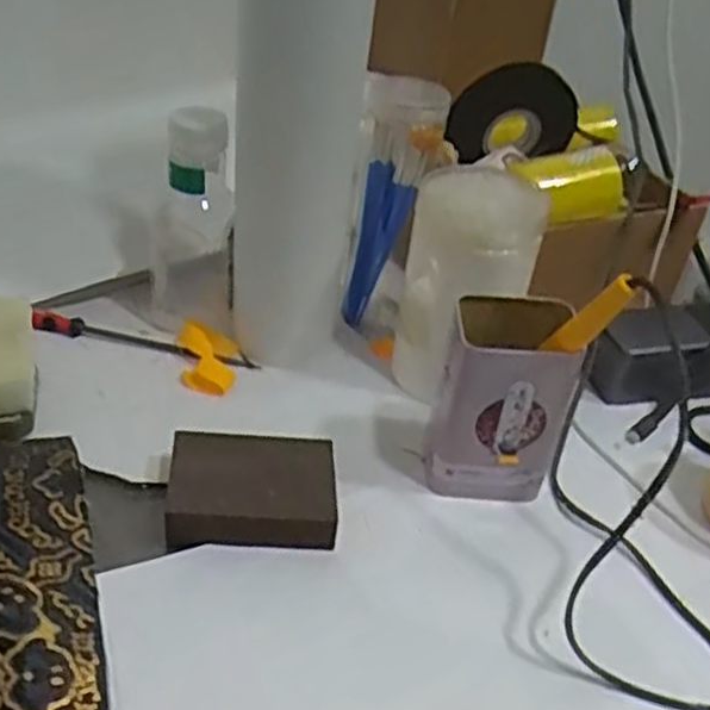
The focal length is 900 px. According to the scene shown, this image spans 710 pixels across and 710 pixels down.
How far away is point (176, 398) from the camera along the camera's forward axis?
61.7 cm

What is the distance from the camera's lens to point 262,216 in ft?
2.17

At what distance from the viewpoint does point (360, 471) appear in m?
0.58

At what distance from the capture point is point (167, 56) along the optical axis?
69.8 cm

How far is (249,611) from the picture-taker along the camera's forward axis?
1.552 feet

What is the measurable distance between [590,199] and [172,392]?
1.092 ft

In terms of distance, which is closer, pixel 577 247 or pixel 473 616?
pixel 473 616

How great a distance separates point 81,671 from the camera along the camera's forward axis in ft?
0.49

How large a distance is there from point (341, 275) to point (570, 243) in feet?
0.55

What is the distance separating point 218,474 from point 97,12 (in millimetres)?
313

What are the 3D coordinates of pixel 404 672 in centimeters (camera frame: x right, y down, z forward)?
(2.5, 16.1, 45.2)

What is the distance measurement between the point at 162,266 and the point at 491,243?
26.4 cm

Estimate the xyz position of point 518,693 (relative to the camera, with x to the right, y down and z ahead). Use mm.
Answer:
(83, 172, 455)

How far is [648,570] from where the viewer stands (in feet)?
1.72

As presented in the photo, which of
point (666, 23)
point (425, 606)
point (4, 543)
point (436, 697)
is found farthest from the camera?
point (666, 23)

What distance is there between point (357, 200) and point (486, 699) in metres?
0.36

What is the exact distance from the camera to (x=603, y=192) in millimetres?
674

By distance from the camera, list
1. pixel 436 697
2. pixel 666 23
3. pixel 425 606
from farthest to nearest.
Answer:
pixel 666 23 > pixel 425 606 > pixel 436 697

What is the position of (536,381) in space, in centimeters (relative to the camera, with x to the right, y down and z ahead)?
(10.2, 1.6, 51.7)

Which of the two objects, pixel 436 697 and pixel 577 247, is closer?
pixel 436 697

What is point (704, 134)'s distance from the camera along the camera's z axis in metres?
1.29

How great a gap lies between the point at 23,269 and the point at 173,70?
8.95 inches

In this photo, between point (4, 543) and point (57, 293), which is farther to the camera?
point (57, 293)
